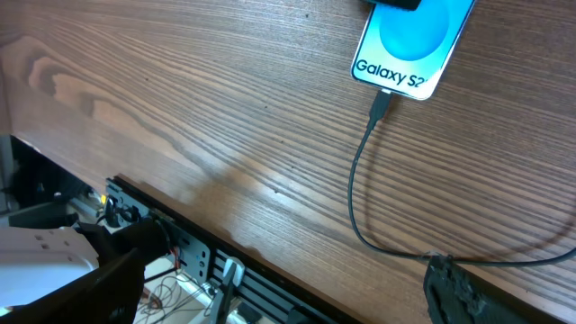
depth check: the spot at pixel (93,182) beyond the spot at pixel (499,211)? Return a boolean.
true

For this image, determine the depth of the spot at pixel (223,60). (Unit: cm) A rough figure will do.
34

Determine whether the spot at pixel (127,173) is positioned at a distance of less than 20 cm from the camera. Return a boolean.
false

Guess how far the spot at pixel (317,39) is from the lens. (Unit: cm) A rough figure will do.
28

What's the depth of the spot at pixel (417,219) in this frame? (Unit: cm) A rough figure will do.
28

